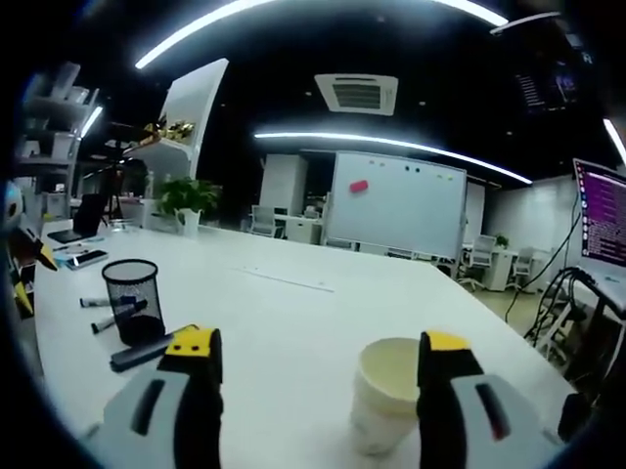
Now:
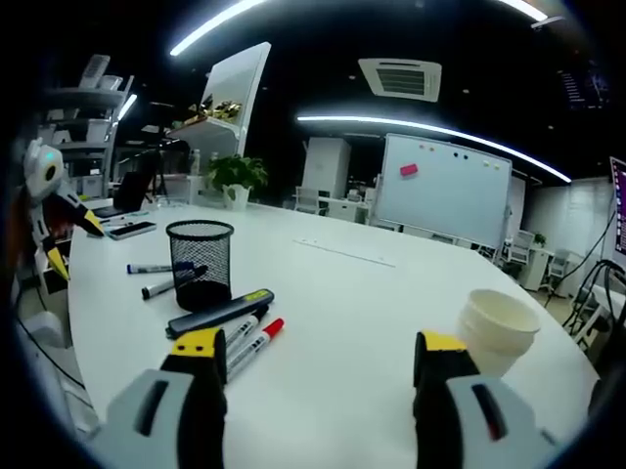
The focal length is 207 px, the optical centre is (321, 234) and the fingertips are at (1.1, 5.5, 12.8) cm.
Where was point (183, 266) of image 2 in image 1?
[126, 300]
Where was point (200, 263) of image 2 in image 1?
[139, 298]
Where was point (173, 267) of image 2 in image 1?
[114, 303]
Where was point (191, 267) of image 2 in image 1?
[132, 301]
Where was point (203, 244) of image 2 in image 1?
[132, 287]
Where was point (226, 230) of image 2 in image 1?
[152, 270]
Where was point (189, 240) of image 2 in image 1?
[119, 284]
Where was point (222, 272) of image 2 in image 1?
[155, 308]
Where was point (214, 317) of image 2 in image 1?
[147, 352]
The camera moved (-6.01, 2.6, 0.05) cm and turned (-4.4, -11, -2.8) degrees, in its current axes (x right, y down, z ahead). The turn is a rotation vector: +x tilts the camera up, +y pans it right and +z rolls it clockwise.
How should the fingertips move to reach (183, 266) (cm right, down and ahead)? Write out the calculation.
In image 1: (126, 300)
Lens distortion: too large to triangulate
Depth ≈ 18.9 cm
Right of the camera ≈ -15.3 cm
Down from the camera ≈ 3.5 cm
Offset = (right, down, depth) − fingertips = (-15.3, 3.5, 18.9) − (1.1, 5.5, 12.8) = (-16.4, -2.0, 6.1) cm
Would closing now pinch that exact spot? no
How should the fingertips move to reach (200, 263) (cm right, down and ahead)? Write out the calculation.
In image 1: (139, 298)
Lens distortion: too large to triangulate
Depth ≈ 19.4 cm
Right of the camera ≈ -13.2 cm
Down from the camera ≈ 3.1 cm
Offset = (right, down, depth) − fingertips = (-13.2, 3.1, 19.4) − (1.1, 5.5, 12.8) = (-14.3, -2.4, 6.6) cm
Would closing now pinch that exact spot? no
